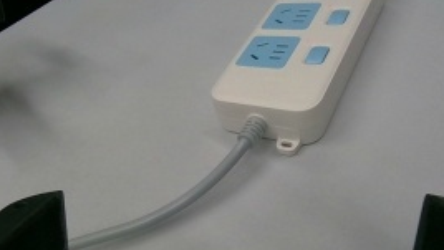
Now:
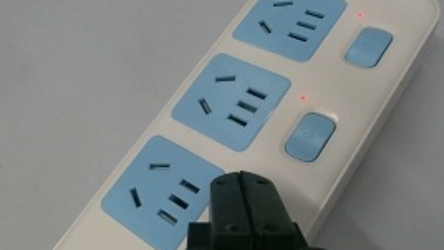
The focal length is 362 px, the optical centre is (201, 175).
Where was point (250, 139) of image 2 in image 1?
[308, 24]
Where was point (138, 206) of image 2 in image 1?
[256, 59]
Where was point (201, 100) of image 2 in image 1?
[276, 20]
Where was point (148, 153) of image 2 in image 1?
[254, 42]
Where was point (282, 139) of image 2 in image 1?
[324, 21]
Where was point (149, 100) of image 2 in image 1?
[234, 50]
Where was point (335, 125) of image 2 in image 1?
[348, 12]
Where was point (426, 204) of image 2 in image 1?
[405, 48]
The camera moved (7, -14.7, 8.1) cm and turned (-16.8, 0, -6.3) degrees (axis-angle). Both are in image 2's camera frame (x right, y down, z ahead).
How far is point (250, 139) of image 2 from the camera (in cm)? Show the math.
In image 1: (308, 24)
Lens distortion: small
With the camera's turn undone = (308, 24) rotated by (16.8, 0, 6.3) degrees = (354, -106)
Parallax in y = -106 - 139 = -245 px
Pixels from centre = -106 - 175 = -281 px
Depth = (focal length · move down - pixels from centre · move ahead) / parallax = (362 · (-14.7) - (-281) · 8.1) / (-245) = (-5321.4 - (-2276.1)) / (-245) = -3045.3 / (-245) = 12.4 cm
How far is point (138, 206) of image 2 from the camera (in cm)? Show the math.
In image 1: (256, 59)
Lens distortion: small
With the camera's turn undone = (256, 59) rotated by (16.8, 0, 6.3) degrees = (285, -66)
Parallax in y = -66 - 206 = -272 px
Pixels from centre = -66 - 175 = -241 px
Depth = (focal length · move down - pixels from centre · move ahead) / parallax = (362 · (-14.7) - (-241) · 8.1) / (-272) = (-5321.4 - (-1952.1)) / (-272) = -3369.3 / (-272) = 12.4 cm
